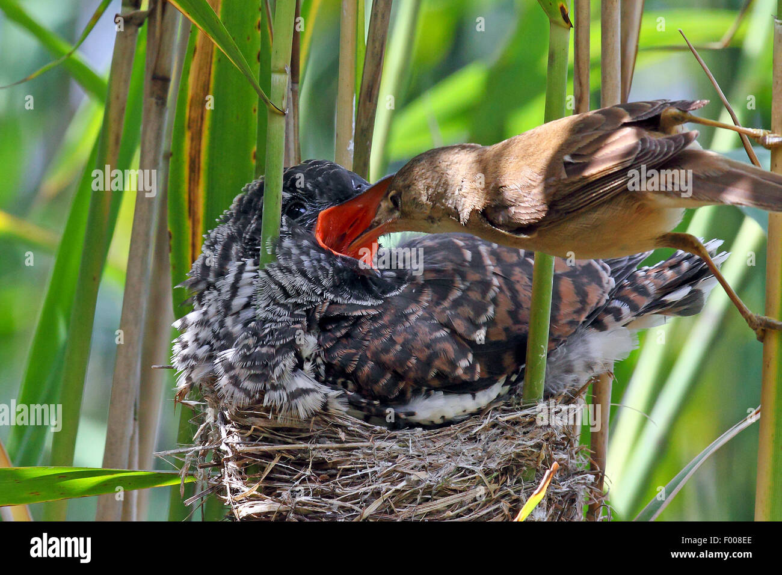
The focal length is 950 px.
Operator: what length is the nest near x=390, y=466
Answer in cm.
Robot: 11.8 cm
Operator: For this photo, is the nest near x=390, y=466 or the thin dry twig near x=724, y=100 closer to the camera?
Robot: the thin dry twig
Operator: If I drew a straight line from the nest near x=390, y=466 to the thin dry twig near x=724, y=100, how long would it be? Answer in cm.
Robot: 13.3 cm
